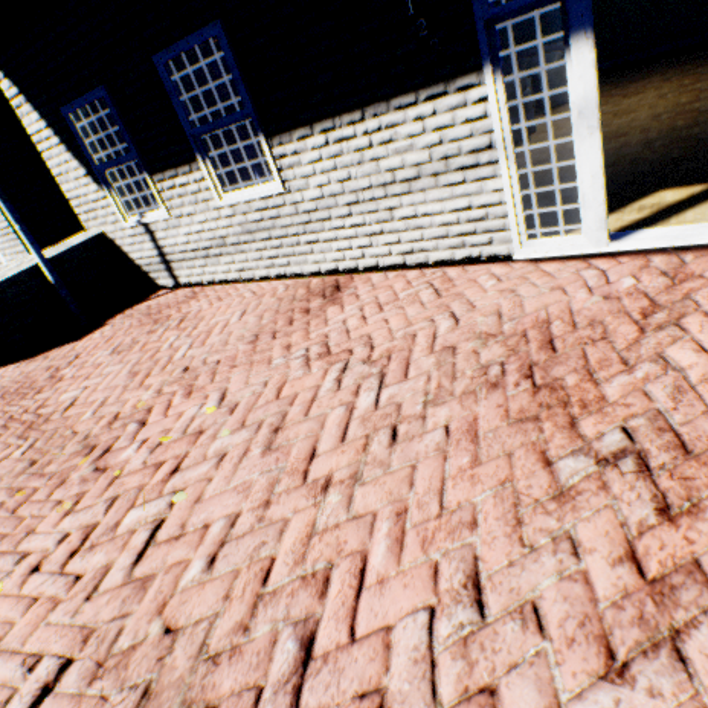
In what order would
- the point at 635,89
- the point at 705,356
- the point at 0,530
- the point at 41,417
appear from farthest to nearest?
the point at 635,89 → the point at 41,417 → the point at 0,530 → the point at 705,356

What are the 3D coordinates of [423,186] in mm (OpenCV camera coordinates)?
(614, -1498, 4350)

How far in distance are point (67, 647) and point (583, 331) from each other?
332cm

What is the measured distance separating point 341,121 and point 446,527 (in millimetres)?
3625

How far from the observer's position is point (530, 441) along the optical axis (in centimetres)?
252

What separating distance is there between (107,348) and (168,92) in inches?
114

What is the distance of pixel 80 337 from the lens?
20.7 ft

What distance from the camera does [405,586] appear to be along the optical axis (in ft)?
6.68

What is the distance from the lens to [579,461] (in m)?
2.33

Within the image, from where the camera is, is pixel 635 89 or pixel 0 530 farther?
pixel 635 89

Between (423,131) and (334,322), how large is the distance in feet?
5.86

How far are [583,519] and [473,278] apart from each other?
8.87 ft

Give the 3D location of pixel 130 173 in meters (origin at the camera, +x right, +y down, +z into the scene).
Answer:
(-3.08, -2.49, 6.58)

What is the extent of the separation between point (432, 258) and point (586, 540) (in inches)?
127

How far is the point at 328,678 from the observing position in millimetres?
1810

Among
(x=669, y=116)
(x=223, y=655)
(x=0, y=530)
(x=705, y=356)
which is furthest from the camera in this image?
(x=669, y=116)

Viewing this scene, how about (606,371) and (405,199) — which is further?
(405,199)

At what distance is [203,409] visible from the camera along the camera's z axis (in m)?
3.76

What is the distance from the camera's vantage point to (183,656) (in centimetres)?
204

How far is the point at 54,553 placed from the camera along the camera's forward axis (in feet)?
9.25

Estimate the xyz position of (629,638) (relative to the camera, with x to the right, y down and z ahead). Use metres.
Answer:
(0.91, 0.94, 1.65)

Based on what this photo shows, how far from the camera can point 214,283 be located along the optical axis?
6.92m

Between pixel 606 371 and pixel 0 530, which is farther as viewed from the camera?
pixel 0 530
